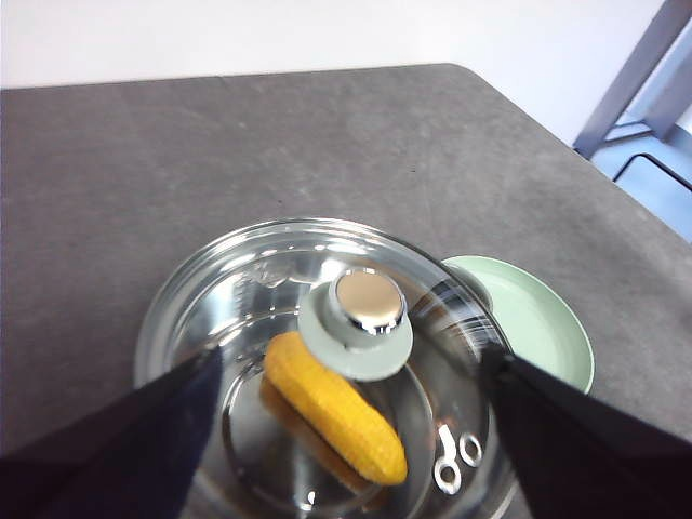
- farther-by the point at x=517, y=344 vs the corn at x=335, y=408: 22 cm
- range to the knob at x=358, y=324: 26 cm
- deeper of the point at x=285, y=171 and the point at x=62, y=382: the point at x=285, y=171
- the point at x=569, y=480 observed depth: 9 cm
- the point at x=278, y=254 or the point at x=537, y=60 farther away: the point at x=537, y=60
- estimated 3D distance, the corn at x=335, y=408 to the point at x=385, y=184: 42 cm
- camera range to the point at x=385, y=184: 69 cm
